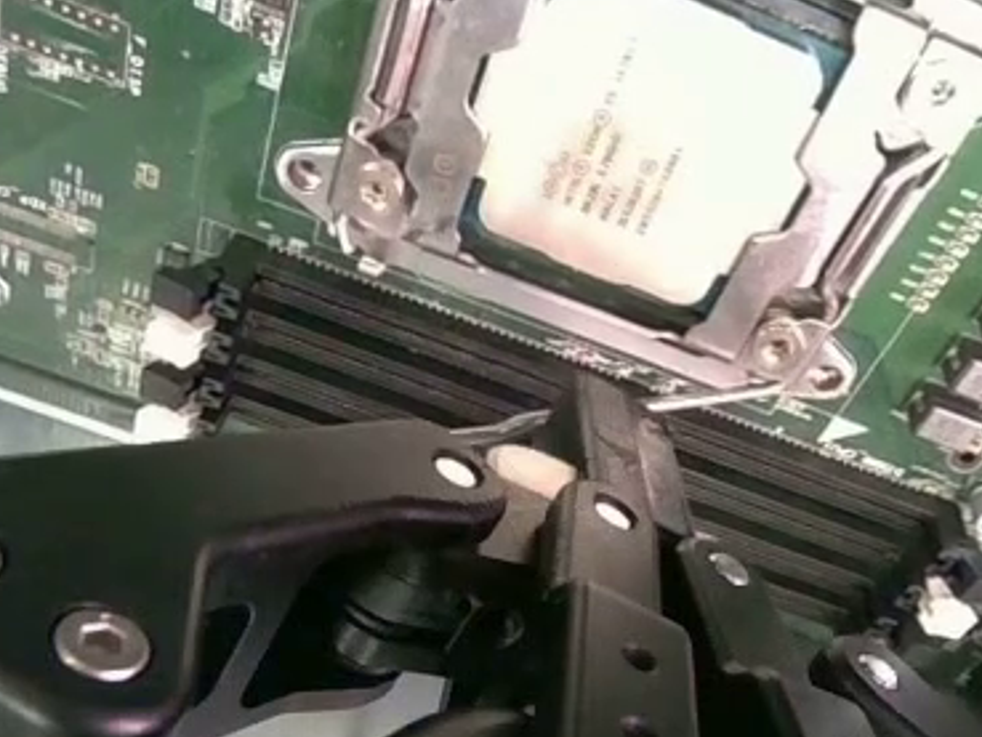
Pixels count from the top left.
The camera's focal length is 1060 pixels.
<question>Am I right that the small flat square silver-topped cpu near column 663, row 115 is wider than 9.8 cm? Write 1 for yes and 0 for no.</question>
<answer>0</answer>
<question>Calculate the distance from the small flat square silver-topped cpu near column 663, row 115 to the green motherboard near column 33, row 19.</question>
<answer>About 9.9 cm</answer>
